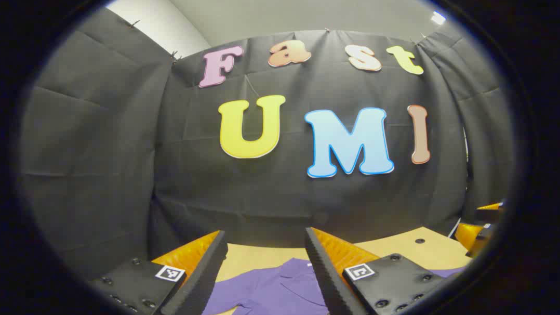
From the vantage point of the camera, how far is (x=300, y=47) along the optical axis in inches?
31.65

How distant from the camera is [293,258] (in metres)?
0.55

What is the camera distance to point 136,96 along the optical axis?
72.6 centimetres

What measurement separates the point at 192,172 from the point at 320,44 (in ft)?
3.69

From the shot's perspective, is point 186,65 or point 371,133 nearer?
point 371,133

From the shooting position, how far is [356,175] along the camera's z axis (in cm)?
64.2

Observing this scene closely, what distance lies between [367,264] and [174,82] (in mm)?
1448

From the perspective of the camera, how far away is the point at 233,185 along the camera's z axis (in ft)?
2.49

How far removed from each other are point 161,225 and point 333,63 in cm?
153.7

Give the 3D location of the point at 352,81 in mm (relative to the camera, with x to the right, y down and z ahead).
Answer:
(371, -421, 692)

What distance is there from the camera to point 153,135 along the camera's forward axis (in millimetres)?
921

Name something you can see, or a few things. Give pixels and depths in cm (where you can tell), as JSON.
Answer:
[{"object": "shirt", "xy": [277, 298]}, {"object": "back wall", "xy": [266, 194], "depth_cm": 72.1}]

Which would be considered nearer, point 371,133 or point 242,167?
point 371,133

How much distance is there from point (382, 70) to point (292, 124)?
63.7 centimetres

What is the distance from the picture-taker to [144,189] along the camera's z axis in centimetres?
80.3

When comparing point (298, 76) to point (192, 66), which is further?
point (192, 66)

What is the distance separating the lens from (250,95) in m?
0.82

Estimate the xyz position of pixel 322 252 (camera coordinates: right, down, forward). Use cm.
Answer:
(3.2, 7.8, 10.0)
